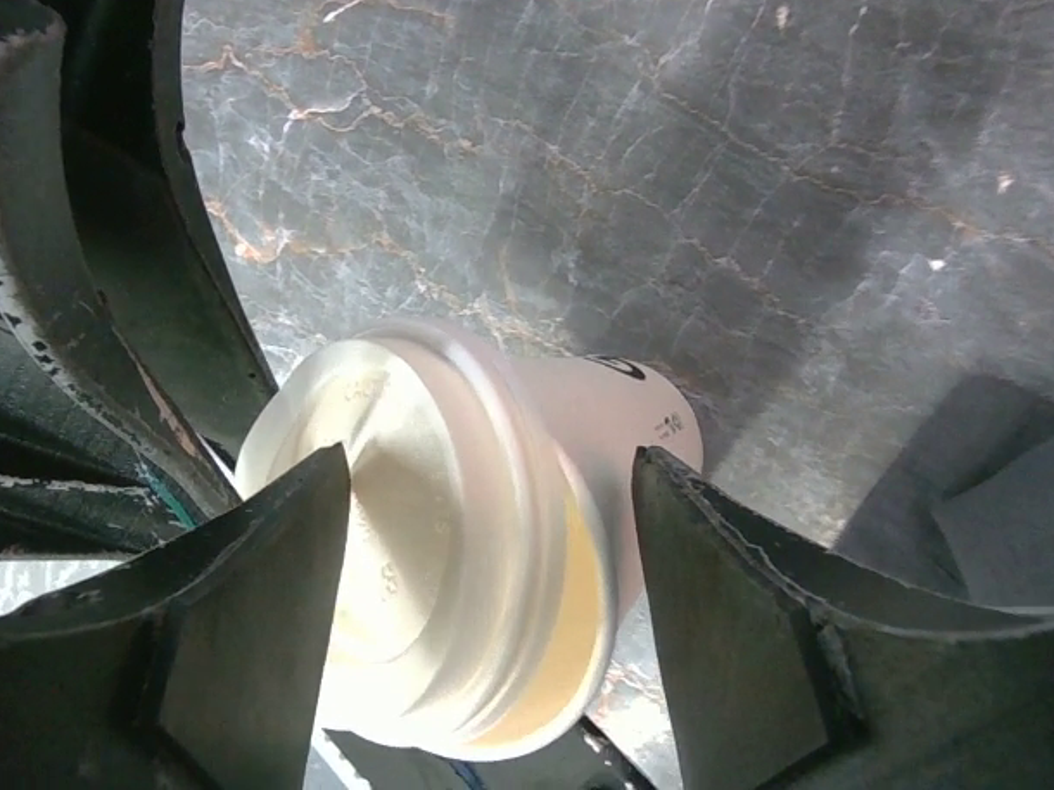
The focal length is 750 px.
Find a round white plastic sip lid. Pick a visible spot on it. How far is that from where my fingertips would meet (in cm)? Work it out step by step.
Where the fingertips would meet: at (489, 461), depth ≈ 15.0 cm
Round white plastic sip lid: at (401, 393), depth ≈ 14.1 cm
Forward = object depth − fingertip depth = 14.1 − 15.0 = -0.9 cm
Right of the fingertips ≈ -1.6 cm
Down from the fingertips ≈ -1.4 cm
Distance = √(forward² + right² + down²) = √((-0.9)² + (-1.6)² + (-1.4)²) = 2.3 cm
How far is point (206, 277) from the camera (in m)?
0.16
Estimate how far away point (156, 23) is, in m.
0.13
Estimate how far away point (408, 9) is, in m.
0.27
